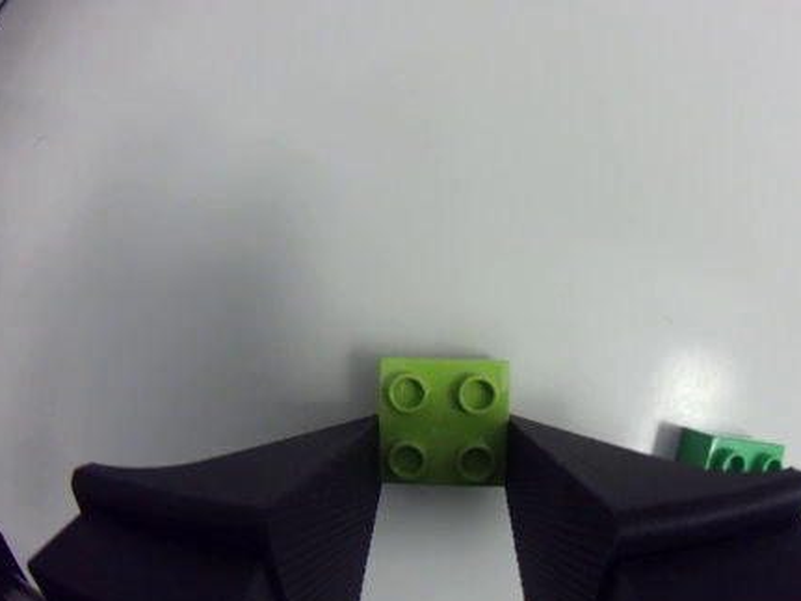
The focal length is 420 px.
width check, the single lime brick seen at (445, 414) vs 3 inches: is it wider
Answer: Nope.
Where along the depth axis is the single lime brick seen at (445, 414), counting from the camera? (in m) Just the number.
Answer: 0.102
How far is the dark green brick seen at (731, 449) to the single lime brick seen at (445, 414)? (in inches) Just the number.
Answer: 3.1
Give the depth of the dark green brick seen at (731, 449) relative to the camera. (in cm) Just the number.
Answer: 9.1
